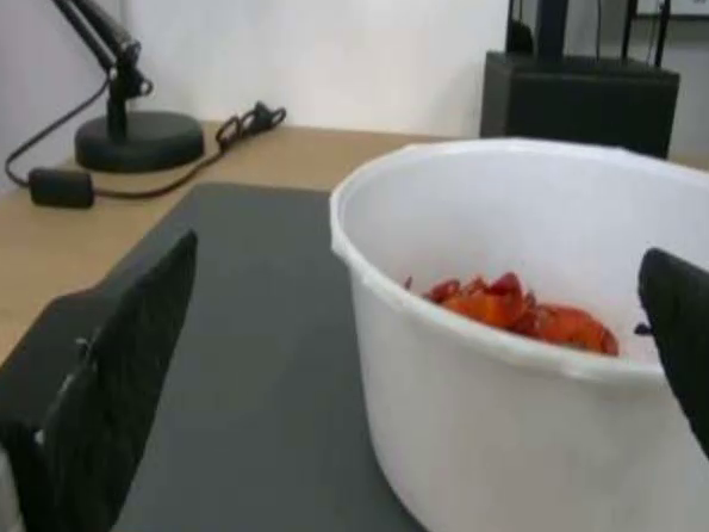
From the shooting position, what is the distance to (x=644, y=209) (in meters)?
0.340

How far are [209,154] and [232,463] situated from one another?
458 mm

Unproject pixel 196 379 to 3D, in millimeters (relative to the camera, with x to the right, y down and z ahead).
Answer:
(-90, 49, 331)

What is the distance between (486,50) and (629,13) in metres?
2.075

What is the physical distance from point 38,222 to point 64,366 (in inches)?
19.39

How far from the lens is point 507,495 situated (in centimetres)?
20.8

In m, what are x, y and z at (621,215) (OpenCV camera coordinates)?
(0.164, -0.023, 0.349)

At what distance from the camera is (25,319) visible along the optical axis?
0.379 metres

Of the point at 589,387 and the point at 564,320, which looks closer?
the point at 589,387

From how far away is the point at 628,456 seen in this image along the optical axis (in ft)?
0.608

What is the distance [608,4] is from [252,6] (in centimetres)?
227.2

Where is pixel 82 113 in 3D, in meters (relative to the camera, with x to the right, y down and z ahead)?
(-0.380, -0.160, 0.816)

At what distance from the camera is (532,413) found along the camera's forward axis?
0.188m

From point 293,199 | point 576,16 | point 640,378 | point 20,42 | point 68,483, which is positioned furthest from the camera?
point 576,16

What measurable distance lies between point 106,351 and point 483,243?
0.987 feet

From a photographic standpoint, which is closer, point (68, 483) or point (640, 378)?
point (68, 483)

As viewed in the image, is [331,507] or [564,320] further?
[564,320]

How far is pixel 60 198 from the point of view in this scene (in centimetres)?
54.0

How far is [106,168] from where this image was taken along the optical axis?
630 millimetres

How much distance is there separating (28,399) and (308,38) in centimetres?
75.2

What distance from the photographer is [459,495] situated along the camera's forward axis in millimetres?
223

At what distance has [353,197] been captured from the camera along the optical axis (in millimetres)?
297

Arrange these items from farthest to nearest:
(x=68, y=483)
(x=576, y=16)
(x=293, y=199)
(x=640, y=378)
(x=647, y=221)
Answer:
(x=576, y=16)
(x=293, y=199)
(x=647, y=221)
(x=640, y=378)
(x=68, y=483)
